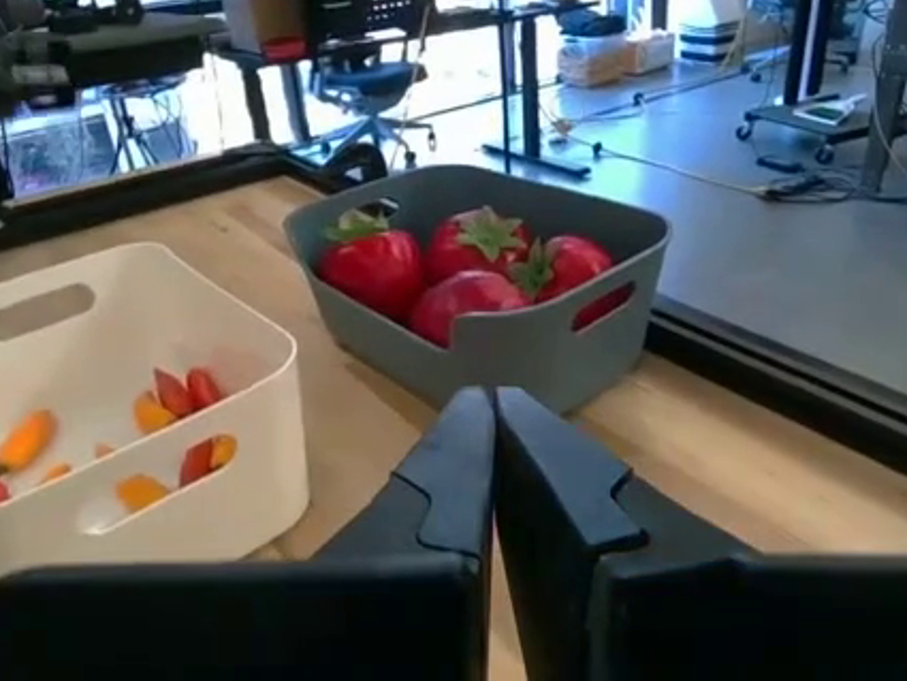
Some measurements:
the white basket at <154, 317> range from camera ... 40 cm
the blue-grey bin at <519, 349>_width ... 21 cm
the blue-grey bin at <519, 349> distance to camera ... 30 cm
